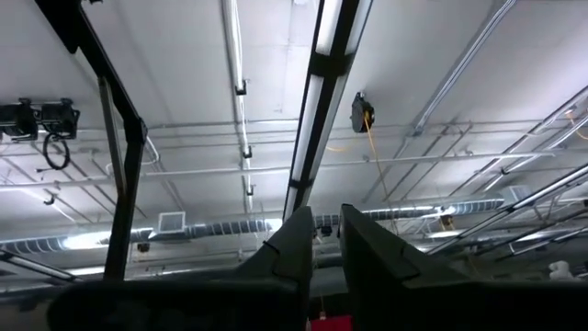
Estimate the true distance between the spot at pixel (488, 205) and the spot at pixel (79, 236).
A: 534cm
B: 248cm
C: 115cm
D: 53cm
A
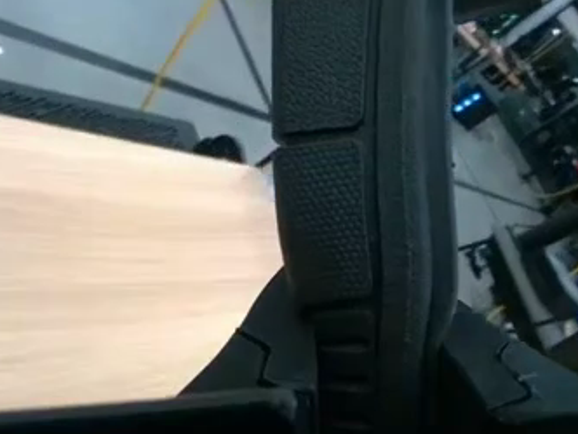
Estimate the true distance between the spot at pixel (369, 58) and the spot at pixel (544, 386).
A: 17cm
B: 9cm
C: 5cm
C
